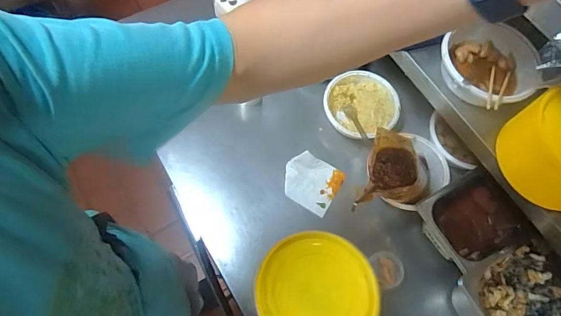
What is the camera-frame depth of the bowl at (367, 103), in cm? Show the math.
Edges: (322, 104), (400, 104)
Real span parallel to the image plane ≈ 18.1 cm
Span in the image = 400 - 322 = 78 px
Focal length ≈ 400 px
Distance from the camera = focal length * real span / span in the image = 400 * 18.1 / 78 = 92.8 cm
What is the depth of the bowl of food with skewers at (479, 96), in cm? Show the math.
Edges: (441, 75), (540, 75)
Real span parallel to the image plane ≈ 16.9 cm
Span in the image = 540 - 441 = 99 px
Distance from the camera = focal length * real span / span in the image = 400 * 16.9 / 99 = 68.3 cm
